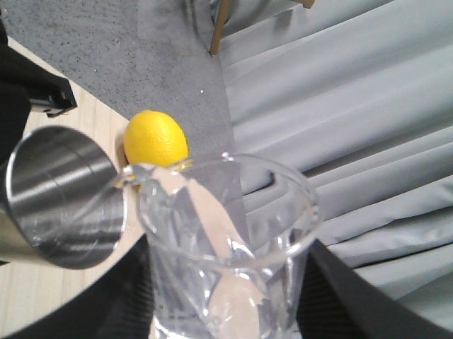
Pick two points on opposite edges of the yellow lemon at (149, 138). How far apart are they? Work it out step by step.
True size: about 6.3 cm
Opposite edges: (124, 138), (185, 138)
Size in pixels = 185 - 124 = 61 px
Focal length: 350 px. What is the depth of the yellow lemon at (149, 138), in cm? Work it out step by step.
Distance from the camera = focal length * true size / size in pixels = 350 * 6.3 / 61 = 36.1 cm
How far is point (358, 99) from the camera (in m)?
0.73
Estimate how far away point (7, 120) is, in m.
0.15
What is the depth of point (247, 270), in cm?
7.2
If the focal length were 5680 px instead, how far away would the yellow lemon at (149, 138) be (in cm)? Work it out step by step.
Distance from the camera = focal length * true size / size in pixels = 5680 * 6.3 / 61 = 586.6 cm
